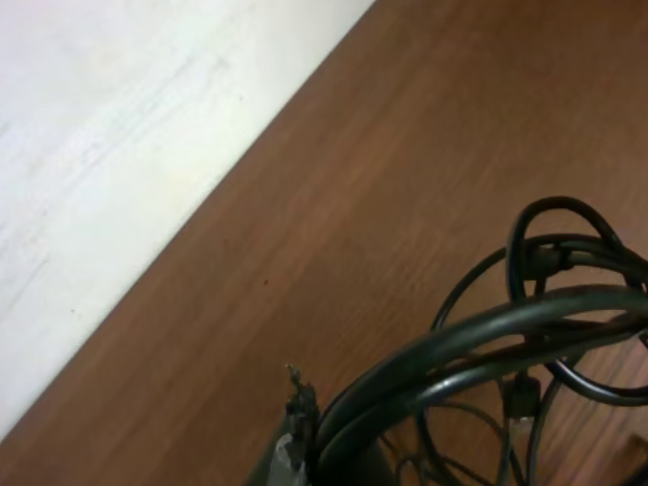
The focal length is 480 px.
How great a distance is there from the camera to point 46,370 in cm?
45.5

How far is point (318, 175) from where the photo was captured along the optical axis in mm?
484

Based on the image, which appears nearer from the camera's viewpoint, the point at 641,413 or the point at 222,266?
the point at 641,413

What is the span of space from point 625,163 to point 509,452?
25.9 cm

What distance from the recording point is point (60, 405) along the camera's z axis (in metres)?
0.447

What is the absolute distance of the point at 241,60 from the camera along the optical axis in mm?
470

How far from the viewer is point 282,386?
0.395 m

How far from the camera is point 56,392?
45.5 centimetres

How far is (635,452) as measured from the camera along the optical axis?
1.003 feet

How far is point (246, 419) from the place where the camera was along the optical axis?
0.391 meters

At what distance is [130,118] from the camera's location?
40.6cm

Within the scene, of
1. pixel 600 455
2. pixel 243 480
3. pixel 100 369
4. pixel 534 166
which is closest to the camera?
pixel 600 455

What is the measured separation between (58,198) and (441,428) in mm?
350

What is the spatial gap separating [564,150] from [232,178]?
1.071 ft

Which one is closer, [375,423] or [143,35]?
[375,423]

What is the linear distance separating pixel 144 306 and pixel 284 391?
174 mm

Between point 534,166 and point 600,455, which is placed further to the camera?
point 534,166

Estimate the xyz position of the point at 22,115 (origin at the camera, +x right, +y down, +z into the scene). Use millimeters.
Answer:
(-214, -91, 341)

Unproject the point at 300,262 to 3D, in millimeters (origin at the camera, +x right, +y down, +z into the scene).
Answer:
(-21, 18, 444)

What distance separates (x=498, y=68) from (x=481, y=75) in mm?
19

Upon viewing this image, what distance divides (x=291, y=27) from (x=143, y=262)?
288 mm

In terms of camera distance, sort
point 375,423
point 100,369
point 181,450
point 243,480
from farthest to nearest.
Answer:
point 100,369 > point 181,450 > point 243,480 > point 375,423

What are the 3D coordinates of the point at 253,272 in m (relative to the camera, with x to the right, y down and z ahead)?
(-0.066, 0.028, 0.453)
